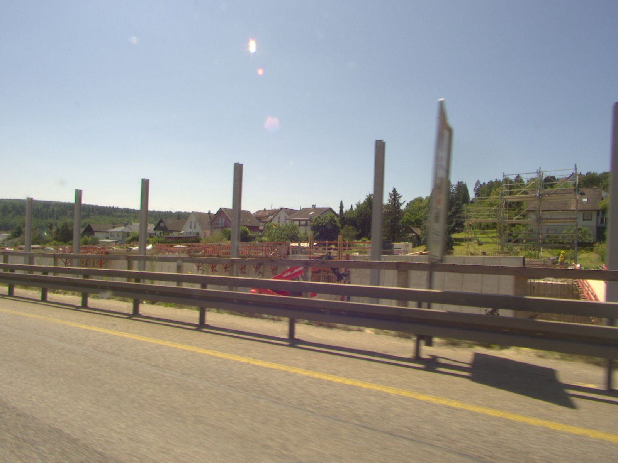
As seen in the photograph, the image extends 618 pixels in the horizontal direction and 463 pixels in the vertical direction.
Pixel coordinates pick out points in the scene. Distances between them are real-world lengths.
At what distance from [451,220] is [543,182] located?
3508 cm

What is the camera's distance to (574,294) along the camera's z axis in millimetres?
28334

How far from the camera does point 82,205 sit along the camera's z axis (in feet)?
58.8

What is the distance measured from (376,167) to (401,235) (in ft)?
161

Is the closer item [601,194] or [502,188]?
[502,188]

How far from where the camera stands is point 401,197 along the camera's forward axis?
5856 cm

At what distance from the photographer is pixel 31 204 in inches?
805

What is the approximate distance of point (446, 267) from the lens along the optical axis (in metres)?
6.52

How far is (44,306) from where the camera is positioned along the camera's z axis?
8946 millimetres

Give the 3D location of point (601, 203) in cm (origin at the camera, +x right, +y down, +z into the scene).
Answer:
(5022, -460, 6720)

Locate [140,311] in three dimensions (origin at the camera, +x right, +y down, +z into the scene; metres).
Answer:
(-3.71, 1.70, 8.18)

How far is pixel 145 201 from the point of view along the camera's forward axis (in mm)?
15299

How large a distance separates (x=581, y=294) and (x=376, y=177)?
72.5ft

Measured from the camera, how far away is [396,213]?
190ft

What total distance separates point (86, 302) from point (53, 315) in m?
1.21

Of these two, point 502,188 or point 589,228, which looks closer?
point 502,188

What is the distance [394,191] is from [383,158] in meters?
50.0

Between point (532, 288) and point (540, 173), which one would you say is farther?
point (540, 173)

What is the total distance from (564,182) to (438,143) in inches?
1315

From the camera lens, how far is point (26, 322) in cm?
700

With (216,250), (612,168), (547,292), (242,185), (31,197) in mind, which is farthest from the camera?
(216,250)

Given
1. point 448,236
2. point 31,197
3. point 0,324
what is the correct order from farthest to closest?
point 31,197
point 0,324
point 448,236

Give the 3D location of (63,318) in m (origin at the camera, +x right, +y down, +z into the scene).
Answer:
(-5.01, 1.70, 7.53)
